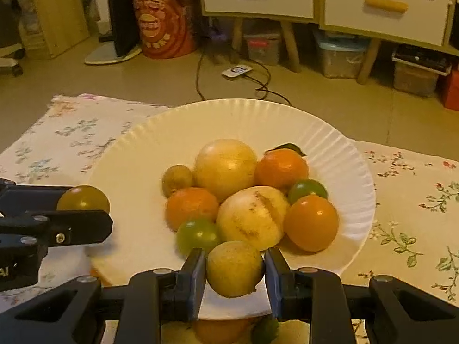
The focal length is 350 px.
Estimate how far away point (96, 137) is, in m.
0.35
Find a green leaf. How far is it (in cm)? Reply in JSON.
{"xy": [264, 333], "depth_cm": 19.3}
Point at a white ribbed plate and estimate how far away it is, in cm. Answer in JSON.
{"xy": [127, 172], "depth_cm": 26.8}
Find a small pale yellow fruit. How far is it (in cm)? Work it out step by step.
Location: (233, 262)
Edges: (234, 241), (234, 297)
Apparent span = 297 - 241 = 56 px
True span ≈ 2.2 cm
Distance = focal length × true span / apparent span = 350 × 2.2 / 56 = 13.8 cm
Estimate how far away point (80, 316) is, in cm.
6.7
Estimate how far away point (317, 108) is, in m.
0.94
